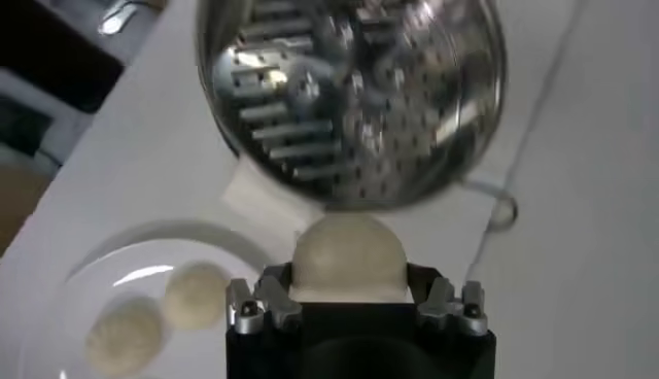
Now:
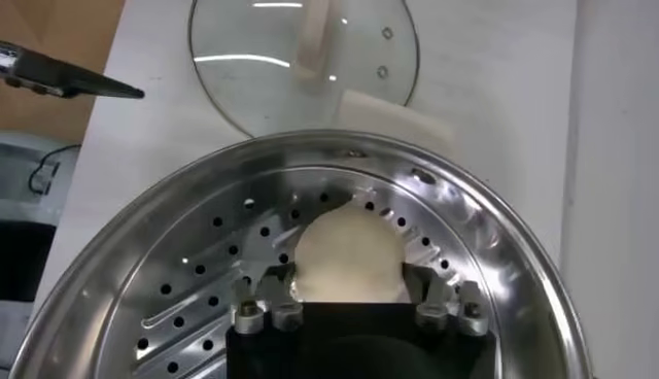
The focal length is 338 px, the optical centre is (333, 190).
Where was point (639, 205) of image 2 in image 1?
[589, 192]
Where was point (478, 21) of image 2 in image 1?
[532, 15]
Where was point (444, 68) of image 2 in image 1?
hidden
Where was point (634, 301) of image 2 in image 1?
[556, 252]
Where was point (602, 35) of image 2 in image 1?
[615, 65]
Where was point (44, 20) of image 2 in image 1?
out of view
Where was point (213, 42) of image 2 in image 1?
out of view
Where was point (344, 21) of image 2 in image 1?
out of view
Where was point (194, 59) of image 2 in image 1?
out of view
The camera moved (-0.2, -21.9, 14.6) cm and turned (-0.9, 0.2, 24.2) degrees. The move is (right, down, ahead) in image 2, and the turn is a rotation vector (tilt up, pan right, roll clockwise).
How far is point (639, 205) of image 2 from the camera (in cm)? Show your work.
Match in image 1: (589, 192)
Lens distortion: small
Without the rotation = (589, 192) rotated by (0.9, -0.2, -24.2) degrees = (565, 82)
Shift in y = 82 − 205 = -123 px
Pixels from centre = 82 − 190 = -108 px
Depth = (focal length × move down − pixels from centre × move ahead) ÷ shift = (338 × (-21.9) − (-108) × 14.6) ÷ (-123) = (-7402.2 − (-1576.8)) ÷ (-123) = -5825.4 ÷ (-123) = 47.4 cm
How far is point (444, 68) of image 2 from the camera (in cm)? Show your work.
Match in image 1: hidden, so can't triangulate
Depth by eye ≈ 44.5 cm
